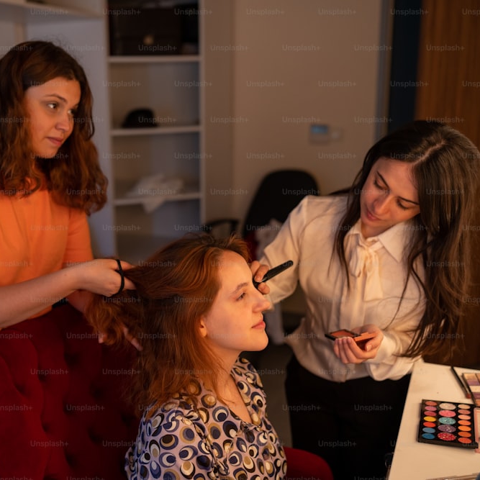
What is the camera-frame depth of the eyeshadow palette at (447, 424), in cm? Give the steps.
Opposite edges: (418, 425), (474, 425)
Actual size parallel to the image plane ~ 12.3 cm
Size in the image = 474 - 418 = 56 px
Focal length ~ 600 px
Depth = focal length * actual size / size in the image = 600 * 12.3 / 56 = 131.8 cm
